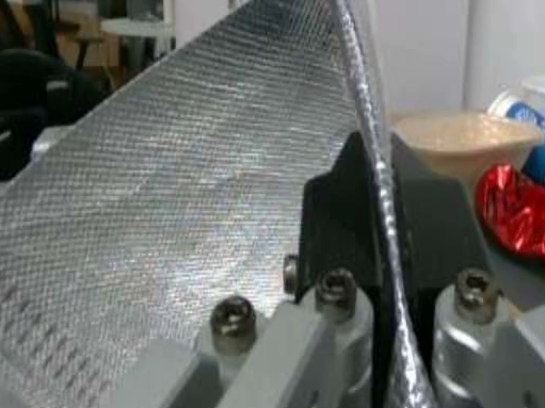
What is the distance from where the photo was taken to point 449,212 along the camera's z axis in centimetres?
10.9

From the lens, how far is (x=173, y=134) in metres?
0.180

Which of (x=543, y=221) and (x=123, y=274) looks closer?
(x=123, y=274)

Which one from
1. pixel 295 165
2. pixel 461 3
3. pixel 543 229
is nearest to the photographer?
pixel 295 165

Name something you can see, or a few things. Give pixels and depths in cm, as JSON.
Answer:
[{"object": "foil wall", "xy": [170, 185], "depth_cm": 18.3}]

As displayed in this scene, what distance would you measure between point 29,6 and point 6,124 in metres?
0.880

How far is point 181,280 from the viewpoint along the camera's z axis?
7.39 inches

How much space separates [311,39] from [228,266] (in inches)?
2.59

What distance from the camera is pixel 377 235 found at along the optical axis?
10.8cm

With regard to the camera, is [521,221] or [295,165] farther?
[521,221]

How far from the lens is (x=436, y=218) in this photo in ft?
0.355

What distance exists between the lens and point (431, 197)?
0.113m

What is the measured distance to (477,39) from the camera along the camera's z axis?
1417 mm

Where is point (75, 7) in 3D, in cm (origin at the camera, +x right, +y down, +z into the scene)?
(-128.4, -97.1, 348.8)

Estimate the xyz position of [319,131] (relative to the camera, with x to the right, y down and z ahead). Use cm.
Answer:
(1.7, -1.9, 17.7)

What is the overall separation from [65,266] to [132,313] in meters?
0.025

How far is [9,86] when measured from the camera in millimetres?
1923

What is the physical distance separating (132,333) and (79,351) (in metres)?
0.017
